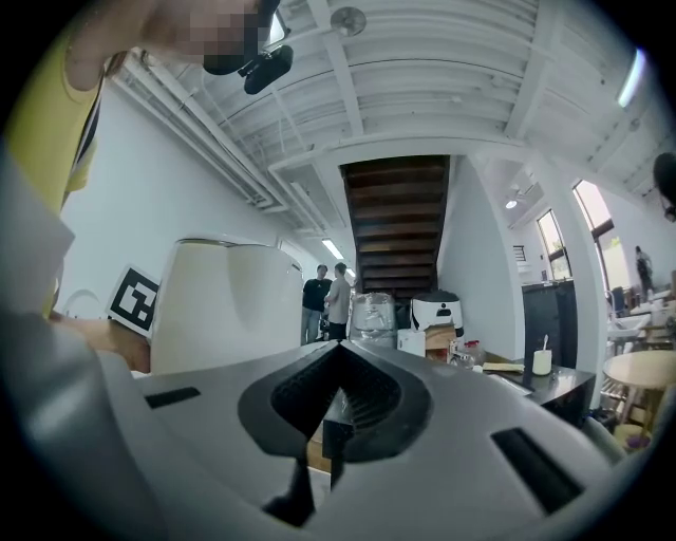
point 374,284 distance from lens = 3.02 meters
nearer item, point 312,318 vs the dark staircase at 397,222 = the dark staircase at 397,222
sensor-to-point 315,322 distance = 2.83 meters
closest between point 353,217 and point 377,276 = point 353,217
